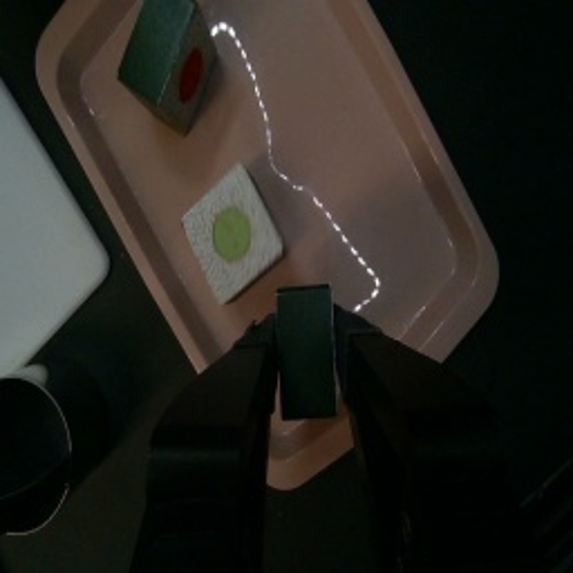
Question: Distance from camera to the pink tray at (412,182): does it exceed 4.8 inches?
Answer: yes

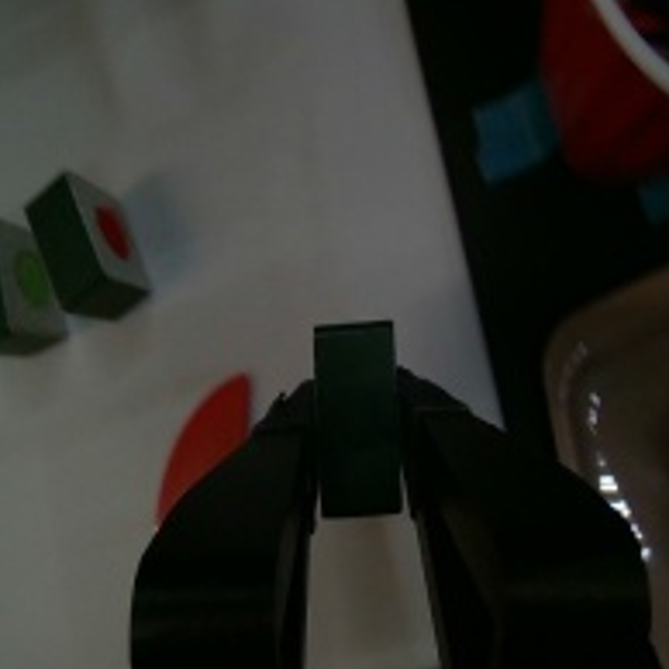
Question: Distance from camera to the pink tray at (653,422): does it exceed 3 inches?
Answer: yes

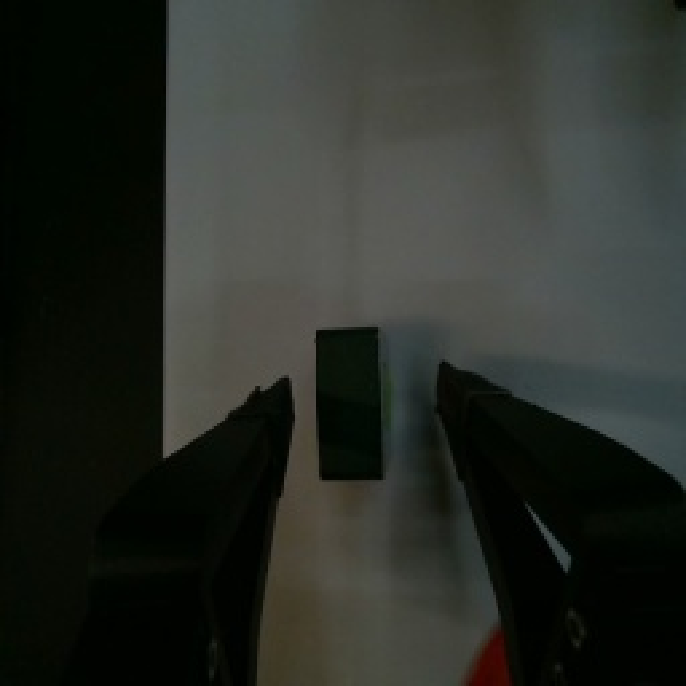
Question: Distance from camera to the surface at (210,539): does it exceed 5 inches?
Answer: no

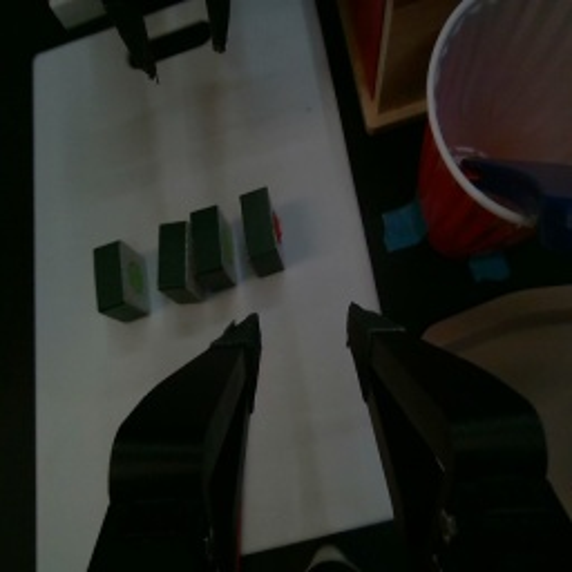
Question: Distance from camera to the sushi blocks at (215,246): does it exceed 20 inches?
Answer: no

